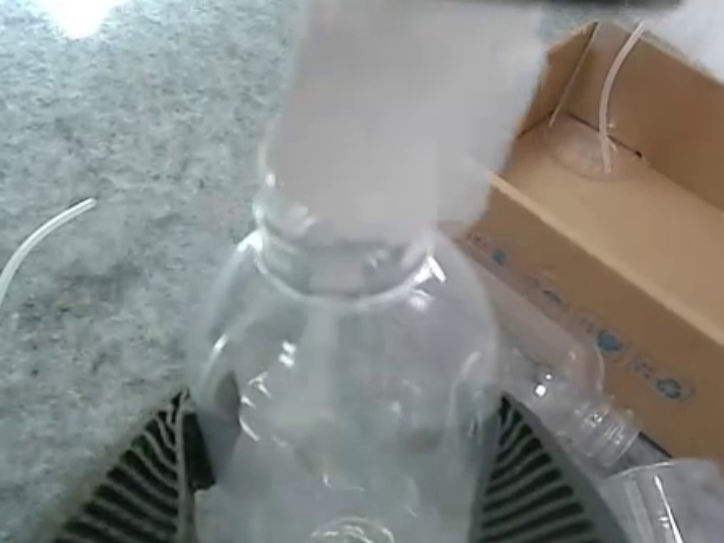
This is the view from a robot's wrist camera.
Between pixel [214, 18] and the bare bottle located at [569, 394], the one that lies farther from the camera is pixel [214, 18].
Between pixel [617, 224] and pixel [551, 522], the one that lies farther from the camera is pixel [617, 224].
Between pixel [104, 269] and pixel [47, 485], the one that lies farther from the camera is pixel [104, 269].
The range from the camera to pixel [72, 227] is 245 mm.
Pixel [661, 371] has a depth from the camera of 240 mm.
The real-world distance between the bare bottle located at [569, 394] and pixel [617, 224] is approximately 98 mm.
